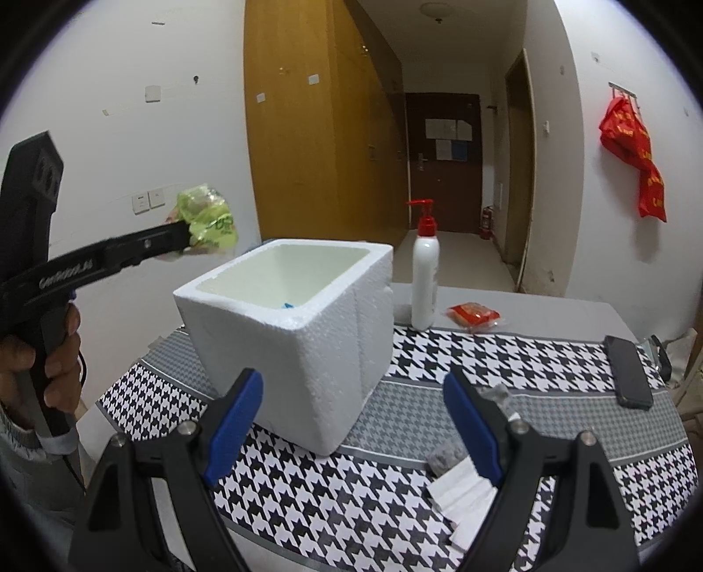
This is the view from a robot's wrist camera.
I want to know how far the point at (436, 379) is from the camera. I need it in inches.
Somewhere near 12.8 in.
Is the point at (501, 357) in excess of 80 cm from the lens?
No
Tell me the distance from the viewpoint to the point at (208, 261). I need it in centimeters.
Estimated at 129.2 cm.
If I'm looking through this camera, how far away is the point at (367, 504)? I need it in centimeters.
Roughly 19.0 cm from the viewpoint.
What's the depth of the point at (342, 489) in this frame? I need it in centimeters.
About 20.5 cm.
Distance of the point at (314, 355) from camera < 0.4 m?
Yes
